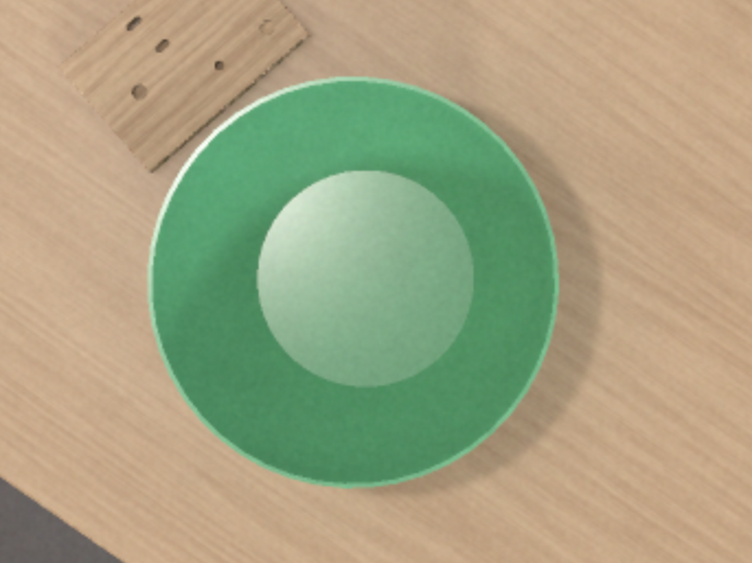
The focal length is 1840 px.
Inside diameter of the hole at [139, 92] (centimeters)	1
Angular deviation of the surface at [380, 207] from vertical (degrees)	90
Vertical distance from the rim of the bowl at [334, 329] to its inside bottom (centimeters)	8
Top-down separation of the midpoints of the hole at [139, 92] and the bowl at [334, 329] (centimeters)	17
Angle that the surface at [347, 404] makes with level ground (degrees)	48
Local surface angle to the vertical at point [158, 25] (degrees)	90
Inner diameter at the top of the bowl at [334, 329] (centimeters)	21
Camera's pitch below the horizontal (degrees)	86
